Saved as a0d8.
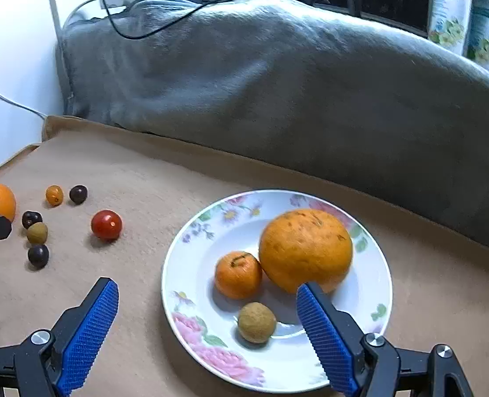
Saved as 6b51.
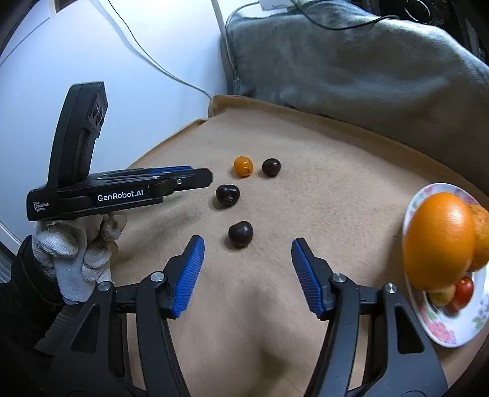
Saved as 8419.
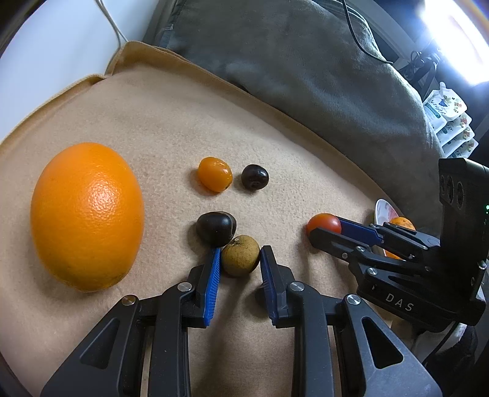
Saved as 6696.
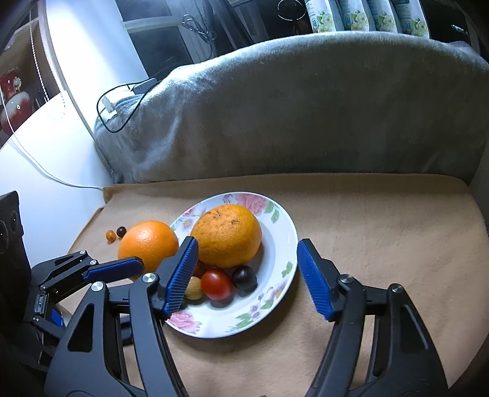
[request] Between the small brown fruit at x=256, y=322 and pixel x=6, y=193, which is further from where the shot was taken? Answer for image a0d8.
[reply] I think pixel x=6, y=193.
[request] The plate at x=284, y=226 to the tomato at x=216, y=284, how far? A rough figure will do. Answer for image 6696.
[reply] It comes to 9 cm.
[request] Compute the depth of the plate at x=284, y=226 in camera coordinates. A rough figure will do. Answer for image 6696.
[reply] About 19 cm.
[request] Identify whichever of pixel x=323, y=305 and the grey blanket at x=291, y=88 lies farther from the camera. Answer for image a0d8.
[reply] I'd go with the grey blanket at x=291, y=88.
